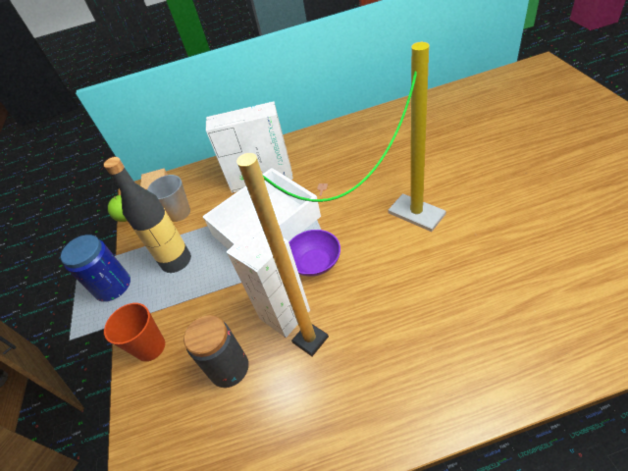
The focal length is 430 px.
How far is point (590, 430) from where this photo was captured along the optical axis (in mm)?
1343

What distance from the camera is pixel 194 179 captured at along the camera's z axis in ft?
4.033

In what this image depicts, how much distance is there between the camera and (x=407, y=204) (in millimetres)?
1010

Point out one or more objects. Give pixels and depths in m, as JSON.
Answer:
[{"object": "jar", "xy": [216, 350], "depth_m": 0.707}, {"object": "cup", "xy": [172, 202], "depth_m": 1.064}, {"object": "bowl", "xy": [314, 251], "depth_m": 0.974}, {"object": "box", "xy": [248, 137], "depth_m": 1.044}]

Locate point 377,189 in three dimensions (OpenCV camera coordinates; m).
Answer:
(0.158, -0.114, 1.080)

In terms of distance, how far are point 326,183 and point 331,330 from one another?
1.386 ft

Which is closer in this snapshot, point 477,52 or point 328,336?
point 328,336

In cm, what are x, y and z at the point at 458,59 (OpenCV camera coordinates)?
(49.4, -60.1, 147.3)

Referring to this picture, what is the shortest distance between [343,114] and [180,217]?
2.294ft

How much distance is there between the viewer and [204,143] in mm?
1425

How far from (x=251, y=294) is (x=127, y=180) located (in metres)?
0.328

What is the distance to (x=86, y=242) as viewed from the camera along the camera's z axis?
2.990 feet

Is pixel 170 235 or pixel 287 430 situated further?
pixel 170 235

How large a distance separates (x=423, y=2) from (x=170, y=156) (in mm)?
925

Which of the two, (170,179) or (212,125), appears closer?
(212,125)

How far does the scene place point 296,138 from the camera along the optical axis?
127.7 centimetres

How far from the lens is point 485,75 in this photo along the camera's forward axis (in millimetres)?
1336

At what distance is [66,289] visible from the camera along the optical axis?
209.0 cm
